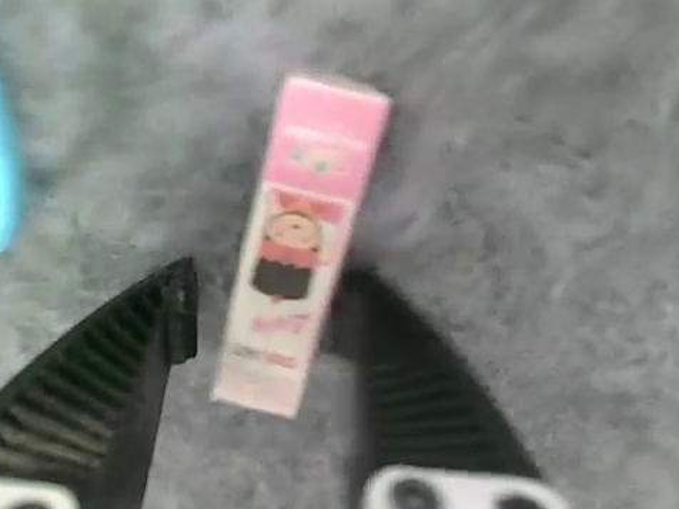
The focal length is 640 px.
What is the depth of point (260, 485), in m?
0.143
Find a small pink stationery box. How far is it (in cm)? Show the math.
Position in the image: (304, 196)
Opposite edges: (247, 231), (344, 257)
Size in pixels = sqrt((344 - 247)^2 + (257 - 231)^2) = 100 px
Physical size: about 1.7 cm
Depth = focal length * physical size / size in pixels = 640 * 1.7 / 100 = 10.9 cm
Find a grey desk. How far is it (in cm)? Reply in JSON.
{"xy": [524, 54], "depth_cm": 11.4}
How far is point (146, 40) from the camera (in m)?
0.112
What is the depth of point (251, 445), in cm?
13.9
